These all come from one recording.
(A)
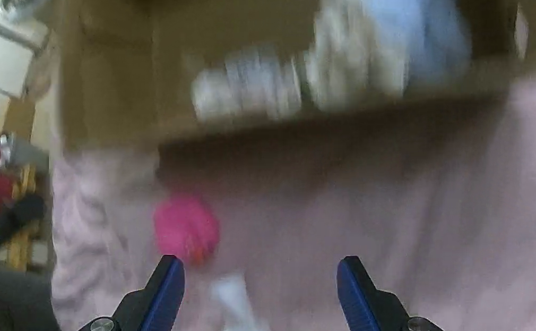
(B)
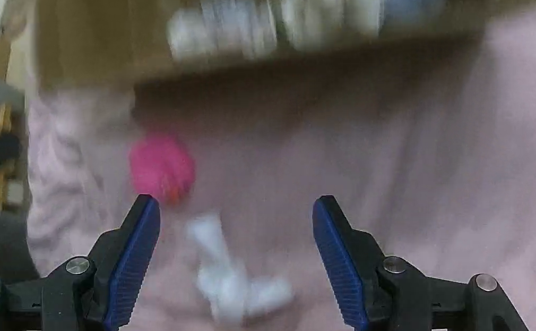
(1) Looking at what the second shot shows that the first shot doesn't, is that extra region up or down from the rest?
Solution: Down
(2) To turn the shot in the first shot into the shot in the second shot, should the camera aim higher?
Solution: No
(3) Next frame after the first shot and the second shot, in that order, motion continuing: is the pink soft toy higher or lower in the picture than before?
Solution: Higher
